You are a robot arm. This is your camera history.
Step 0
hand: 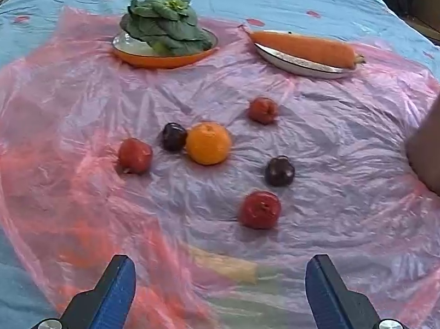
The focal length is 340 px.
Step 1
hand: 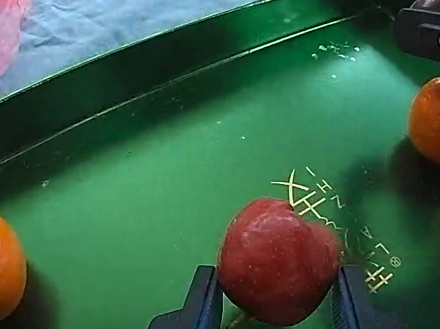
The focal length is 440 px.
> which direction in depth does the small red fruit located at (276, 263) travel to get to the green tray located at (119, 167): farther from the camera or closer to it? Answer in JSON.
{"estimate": "farther"}
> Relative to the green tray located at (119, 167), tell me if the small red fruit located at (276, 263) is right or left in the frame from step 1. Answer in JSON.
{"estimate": "right"}
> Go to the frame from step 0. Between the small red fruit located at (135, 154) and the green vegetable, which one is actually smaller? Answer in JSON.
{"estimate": "small red fruit"}
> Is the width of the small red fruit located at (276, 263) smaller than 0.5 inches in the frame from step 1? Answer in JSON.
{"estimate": false}
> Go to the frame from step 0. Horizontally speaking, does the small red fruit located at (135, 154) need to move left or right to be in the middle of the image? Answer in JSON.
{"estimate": "right"}
